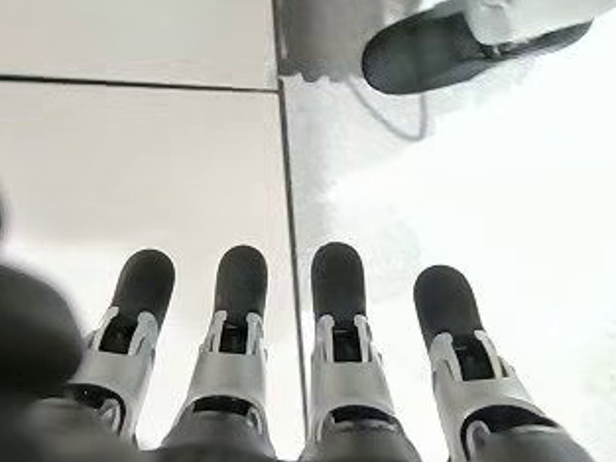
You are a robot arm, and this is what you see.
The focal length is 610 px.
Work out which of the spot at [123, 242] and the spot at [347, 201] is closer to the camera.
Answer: It's the spot at [123, 242].
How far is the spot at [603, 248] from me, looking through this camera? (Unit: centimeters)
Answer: Roughly 57.7 centimetres.
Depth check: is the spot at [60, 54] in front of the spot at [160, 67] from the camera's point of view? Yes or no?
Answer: Yes.
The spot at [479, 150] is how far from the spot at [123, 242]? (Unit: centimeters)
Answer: About 37.6 centimetres, straight-line.
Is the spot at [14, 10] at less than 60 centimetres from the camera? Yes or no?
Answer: Yes.
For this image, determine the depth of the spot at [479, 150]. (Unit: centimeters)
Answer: Estimated at 57.6 centimetres.
